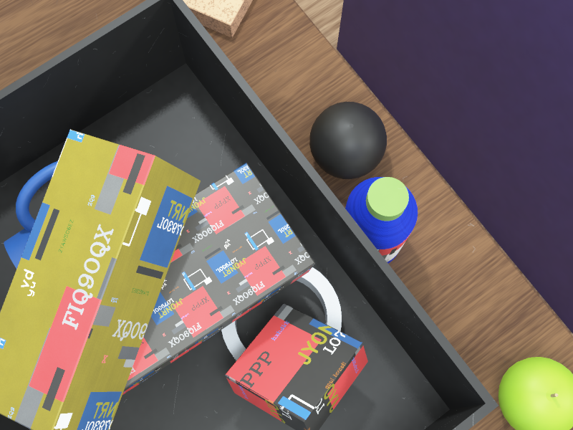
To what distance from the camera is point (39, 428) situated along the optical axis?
1.592 feet

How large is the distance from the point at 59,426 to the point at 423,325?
0.252 m

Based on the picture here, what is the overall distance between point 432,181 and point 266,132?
0.175 metres

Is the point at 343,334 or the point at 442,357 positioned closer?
the point at 442,357

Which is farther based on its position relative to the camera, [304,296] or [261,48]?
[261,48]

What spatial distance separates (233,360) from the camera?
25.76 inches

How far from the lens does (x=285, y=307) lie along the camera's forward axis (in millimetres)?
626

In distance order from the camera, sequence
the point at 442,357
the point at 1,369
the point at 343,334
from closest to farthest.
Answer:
the point at 1,369, the point at 442,357, the point at 343,334

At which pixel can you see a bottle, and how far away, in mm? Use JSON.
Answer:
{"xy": [384, 213], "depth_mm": 566}

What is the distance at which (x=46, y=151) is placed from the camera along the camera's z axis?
70.1 cm

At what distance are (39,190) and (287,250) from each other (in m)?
0.249

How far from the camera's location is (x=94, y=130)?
2.329ft

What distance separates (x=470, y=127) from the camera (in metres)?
1.415

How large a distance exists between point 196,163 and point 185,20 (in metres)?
0.136

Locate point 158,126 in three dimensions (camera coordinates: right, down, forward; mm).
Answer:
(-116, -80, 711)

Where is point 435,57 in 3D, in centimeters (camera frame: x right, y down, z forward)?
(26.0, -27.5, 137.1)

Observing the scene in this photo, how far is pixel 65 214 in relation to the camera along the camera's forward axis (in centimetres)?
51.1

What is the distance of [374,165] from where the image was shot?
66.4cm
